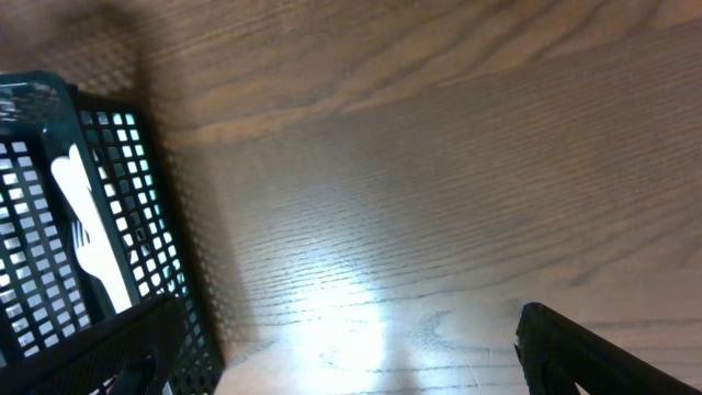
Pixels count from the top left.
(1) how far till the fingertips are even with the fork
No need to be exact. Use a full sentence.
Solution: The forward offset of the fork from the gripper's fingertips along the gripper's axis is 190 millimeters.
(2) Give the distance from the end effector fingertips to the basket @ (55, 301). No need to be exact. Tell me briefly.
Solution: Distance from the fingertips to the basket: 325 millimeters.
(3) Identify whether the fork is left or right of the gripper in the image. Use a full sentence.
Solution: Aligning the TCP with the fork requires a shift to the left.
